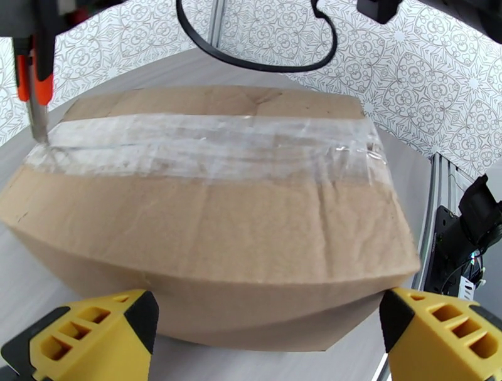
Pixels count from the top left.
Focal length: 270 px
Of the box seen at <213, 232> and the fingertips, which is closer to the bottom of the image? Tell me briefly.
The fingertips are nearer the bottom of the image than the box seen at <213, 232>.
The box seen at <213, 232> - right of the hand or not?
no
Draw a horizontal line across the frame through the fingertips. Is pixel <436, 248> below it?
No.
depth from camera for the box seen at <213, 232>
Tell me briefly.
The box seen at <213, 232> sits 97 mm from the camera.
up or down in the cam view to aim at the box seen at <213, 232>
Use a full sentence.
Seen from the hand camera, aiming at the box seen at <213, 232> calls for a shift up.
